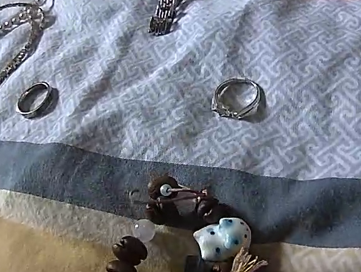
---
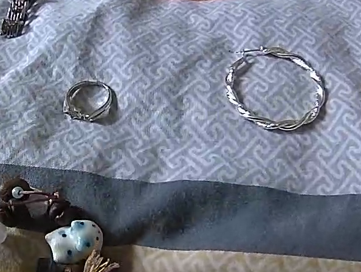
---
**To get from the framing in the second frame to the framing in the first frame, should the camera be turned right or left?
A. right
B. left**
B. left

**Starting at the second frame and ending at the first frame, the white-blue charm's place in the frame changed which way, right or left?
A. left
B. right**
B. right

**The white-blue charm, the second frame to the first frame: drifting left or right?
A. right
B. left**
A. right

